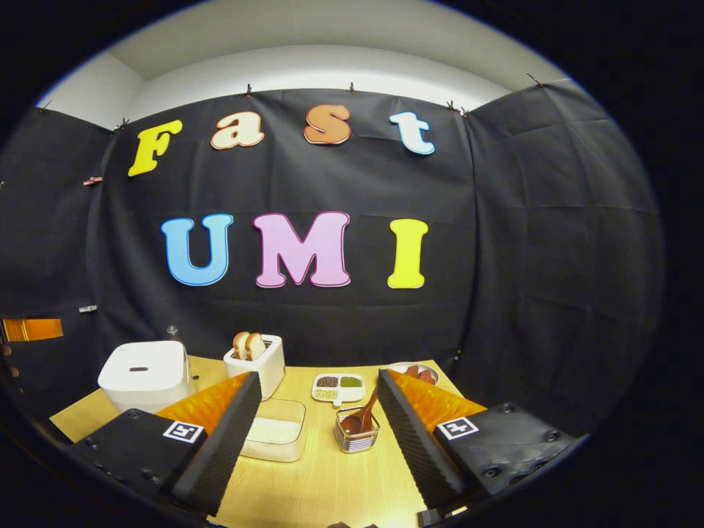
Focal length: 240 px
Query: Depth reading at the point at (122, 252)? (Unit: cm) No need to be exact.
Result: 63
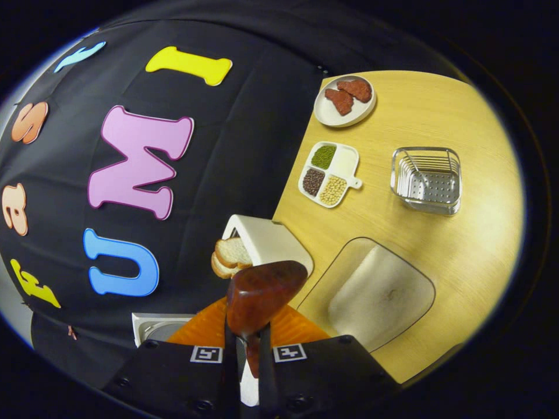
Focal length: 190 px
Query: Depth reading at the point at (322, 215)? (Unit: cm) No need to be exact.
Result: 42
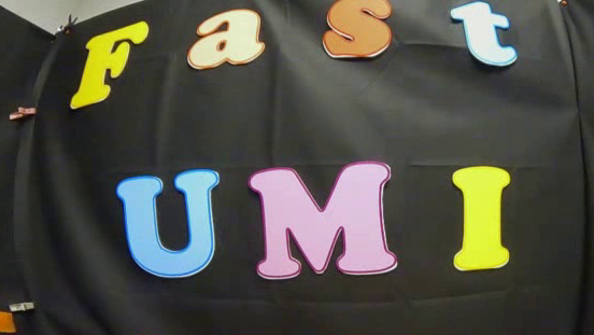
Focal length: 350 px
Query: Depth reading at the point at (266, 254)? (Unit: cm) No need to be exact.
Result: 84
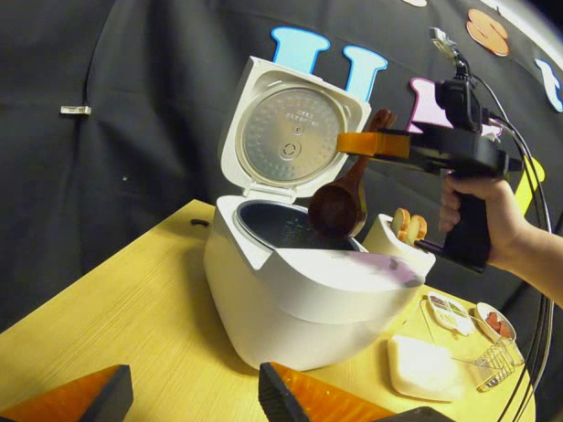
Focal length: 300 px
Query: Depth reading at the point at (212, 260)? (Unit: cm) No need to be exact.
Result: 43
